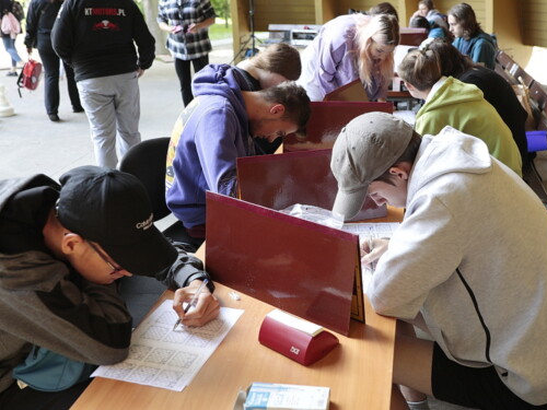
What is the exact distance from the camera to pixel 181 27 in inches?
244

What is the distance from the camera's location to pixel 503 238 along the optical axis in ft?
4.62

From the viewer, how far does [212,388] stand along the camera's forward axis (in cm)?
133

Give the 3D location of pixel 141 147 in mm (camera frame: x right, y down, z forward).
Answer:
(-581, -256, 2630)

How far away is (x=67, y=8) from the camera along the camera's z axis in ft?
13.7

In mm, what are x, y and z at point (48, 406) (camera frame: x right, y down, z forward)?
(-555, 497, 1478)

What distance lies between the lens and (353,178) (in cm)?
162

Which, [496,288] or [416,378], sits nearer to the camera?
[496,288]

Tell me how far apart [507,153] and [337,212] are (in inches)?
44.8

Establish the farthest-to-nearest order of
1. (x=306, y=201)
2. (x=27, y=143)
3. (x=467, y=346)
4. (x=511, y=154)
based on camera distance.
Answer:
(x=27, y=143) → (x=511, y=154) → (x=306, y=201) → (x=467, y=346)

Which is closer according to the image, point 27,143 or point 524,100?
point 524,100

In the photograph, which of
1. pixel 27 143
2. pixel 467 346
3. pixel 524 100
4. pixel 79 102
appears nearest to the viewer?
pixel 467 346

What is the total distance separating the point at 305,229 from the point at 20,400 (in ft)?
2.68

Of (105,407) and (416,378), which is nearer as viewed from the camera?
(105,407)

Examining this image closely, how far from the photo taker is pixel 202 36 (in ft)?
20.6

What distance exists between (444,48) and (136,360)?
8.14 feet

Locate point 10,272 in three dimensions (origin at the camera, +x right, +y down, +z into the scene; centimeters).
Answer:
(-56, 14, 128)

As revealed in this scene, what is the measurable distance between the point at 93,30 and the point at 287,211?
9.19 feet

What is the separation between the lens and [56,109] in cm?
680

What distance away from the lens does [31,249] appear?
1.33m

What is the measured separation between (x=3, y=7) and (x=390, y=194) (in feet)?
30.5

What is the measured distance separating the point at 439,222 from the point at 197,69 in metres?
5.56

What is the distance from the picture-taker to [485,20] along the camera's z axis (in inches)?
369
